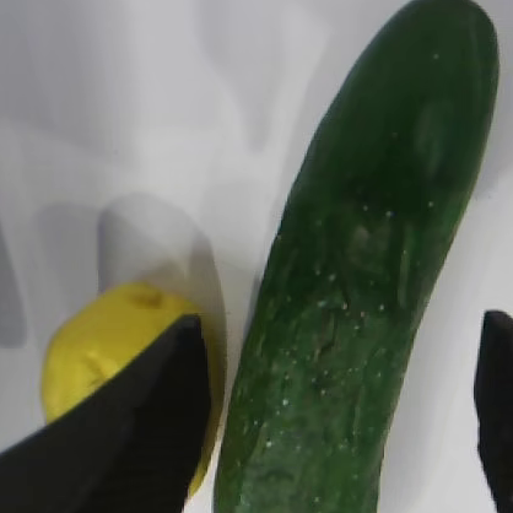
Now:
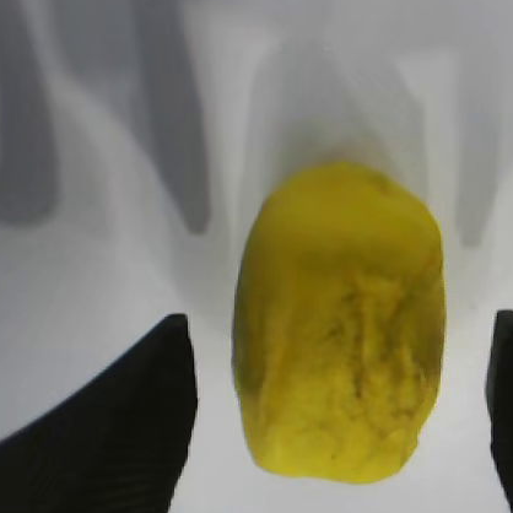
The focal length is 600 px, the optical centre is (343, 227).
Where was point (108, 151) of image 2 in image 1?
[10, 255]
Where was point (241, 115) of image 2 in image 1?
[89, 228]
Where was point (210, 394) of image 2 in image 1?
hidden
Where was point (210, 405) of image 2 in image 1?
hidden
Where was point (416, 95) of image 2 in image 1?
[198, 210]
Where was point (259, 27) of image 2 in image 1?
[94, 168]
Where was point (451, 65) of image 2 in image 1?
[217, 188]
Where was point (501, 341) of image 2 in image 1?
on the gripper
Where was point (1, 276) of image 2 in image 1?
out of view
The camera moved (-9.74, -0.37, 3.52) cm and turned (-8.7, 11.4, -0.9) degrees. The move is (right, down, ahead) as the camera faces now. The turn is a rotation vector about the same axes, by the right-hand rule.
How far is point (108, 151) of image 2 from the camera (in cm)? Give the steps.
In image 1: (10, 255)
Lens distortion: small
Without the rotation = (10, 255) rotated by (8.7, -11.4, 0.9) degrees = (-171, 154)
Shift in x = -171 - 108 = -279 px
Pixels from centre = -171 - 343 = -514 px
Depth = (focal length * move right - pixels from centre * move ahead) / shift = (600 * (-9.74) - (-514) * 3.52) / (-279) = (-5844 - (-1809.28)) / (-279) = -4034.72 / (-279) = 14.5 cm
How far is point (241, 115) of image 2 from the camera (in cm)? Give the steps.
In image 1: (89, 228)
Lens distortion: small
Without the rotation = (89, 228) rotated by (8.7, -11.4, 0.9) degrees = (-71, 125)
Shift in x = -71 - 241 = -312 px
Pixels from centre = -71 - 343 = -414 px
Depth = (focal length * move right - pixels from centre * move ahead) / shift = (600 * (-9.74) - (-414) * 3.52) / (-312) = (-5844 - (-1457.28)) / (-312) = -4386.72 / (-312) = 14.1 cm
